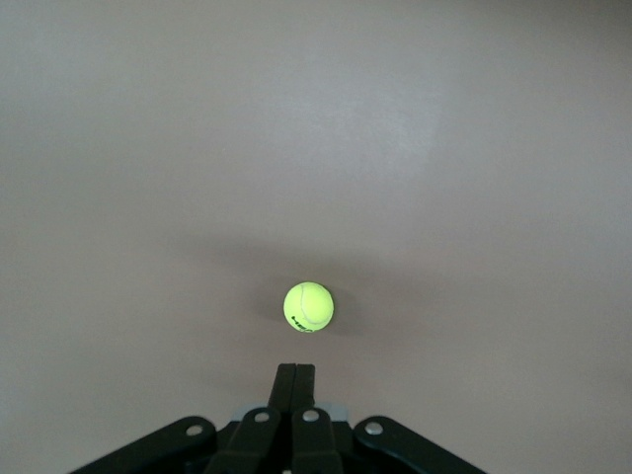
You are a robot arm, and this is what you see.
<question>how about the spot at (80, 57), is it farther than 30 centimeters from the camera</question>
<answer>yes</answer>
<question>What's the depth to the tennis ball near (307, 307)?</question>
<answer>47.2 centimeters</answer>
<question>What's the straight distance from the tennis ball near (307, 307) over to the spot at (323, 344)?</question>
<answer>10.7 centimeters</answer>
<question>If I'm looking through this camera, how far away is the spot at (578, 103)?</question>
<answer>47.6 centimeters</answer>
<question>camera to the spot at (513, 26) distance pls</question>
<answer>46.6 centimeters</answer>
<question>I need to know if the spot at (323, 344) is closer than 100 centimeters to the camera.</question>
<answer>yes</answer>
<question>How far is the spot at (80, 110) from where the picture was taken?</question>
<answer>52.1 centimeters</answer>
